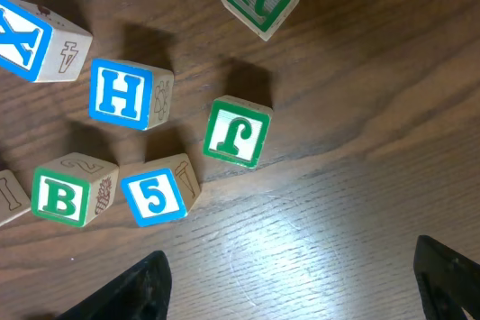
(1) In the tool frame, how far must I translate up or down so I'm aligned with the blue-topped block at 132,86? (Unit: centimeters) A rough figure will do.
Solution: Up by 5 centimeters.
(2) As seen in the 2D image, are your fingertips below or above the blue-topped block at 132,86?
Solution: Below.
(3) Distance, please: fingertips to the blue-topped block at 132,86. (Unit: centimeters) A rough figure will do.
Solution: Approximately 11 centimeters.
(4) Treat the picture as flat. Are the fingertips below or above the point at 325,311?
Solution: Above.
